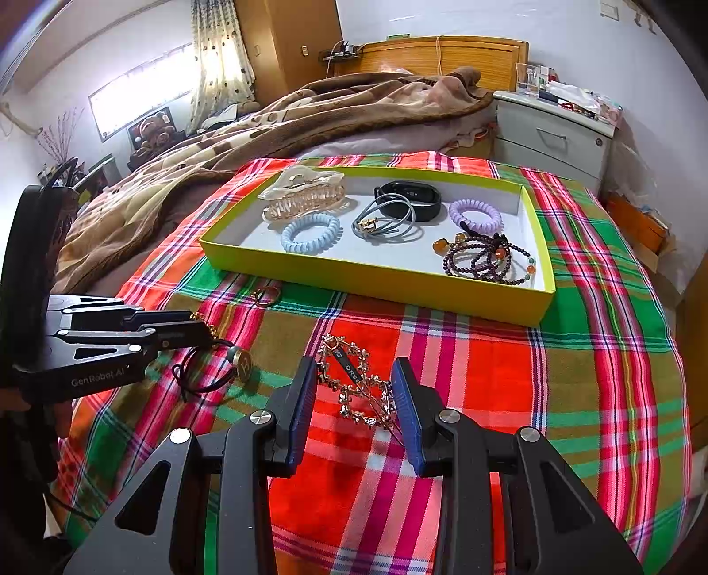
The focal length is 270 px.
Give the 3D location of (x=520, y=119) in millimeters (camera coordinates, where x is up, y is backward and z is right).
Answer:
(546, -583, 517)

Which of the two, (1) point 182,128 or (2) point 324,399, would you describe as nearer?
(2) point 324,399

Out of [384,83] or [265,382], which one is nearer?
[265,382]

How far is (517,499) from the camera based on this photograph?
0.159ft

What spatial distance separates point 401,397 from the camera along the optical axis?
95 mm

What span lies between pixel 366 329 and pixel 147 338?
0.449ft

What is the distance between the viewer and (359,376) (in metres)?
0.121

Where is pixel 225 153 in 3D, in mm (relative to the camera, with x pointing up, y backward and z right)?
(386, -602, -340)

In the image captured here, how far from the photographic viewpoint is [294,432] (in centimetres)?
7.4

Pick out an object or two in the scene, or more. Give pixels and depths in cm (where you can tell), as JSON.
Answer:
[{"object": "black band", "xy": [426, 213]}, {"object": "purple coil hair tie", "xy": [475, 216]}, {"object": "dark bead bracelet", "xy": [486, 261]}, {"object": "yellow box", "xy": [380, 288], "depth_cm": 17.3}, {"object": "blue coil hair tie", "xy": [309, 232]}, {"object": "grey hair tie", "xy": [382, 218]}]

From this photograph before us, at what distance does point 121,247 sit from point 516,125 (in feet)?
3.636

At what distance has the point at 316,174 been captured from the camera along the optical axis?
27.1 cm

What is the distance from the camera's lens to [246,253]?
0.196 metres

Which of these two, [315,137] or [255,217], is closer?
[255,217]

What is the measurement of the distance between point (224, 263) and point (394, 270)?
154mm

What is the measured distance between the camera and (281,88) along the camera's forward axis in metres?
1.539

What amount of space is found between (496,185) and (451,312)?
0.510ft

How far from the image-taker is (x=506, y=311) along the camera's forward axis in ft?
0.482
